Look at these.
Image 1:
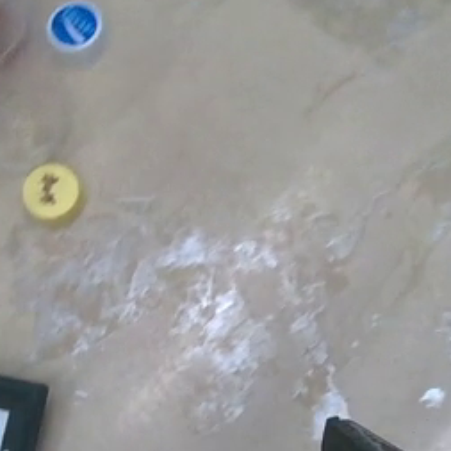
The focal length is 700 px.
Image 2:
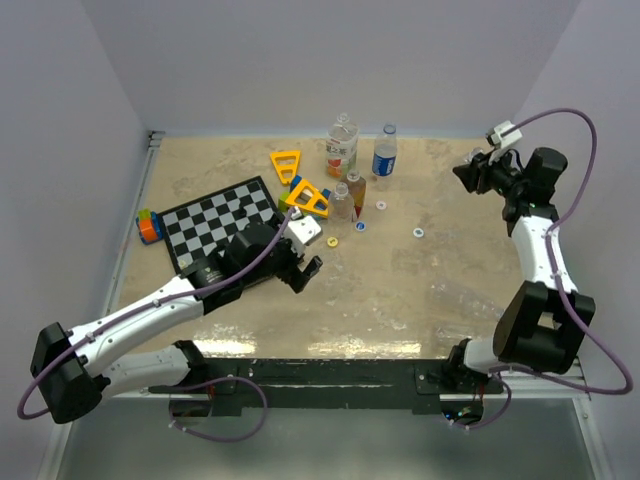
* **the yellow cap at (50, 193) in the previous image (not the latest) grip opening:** 30 mm
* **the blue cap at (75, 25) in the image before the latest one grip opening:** 29 mm
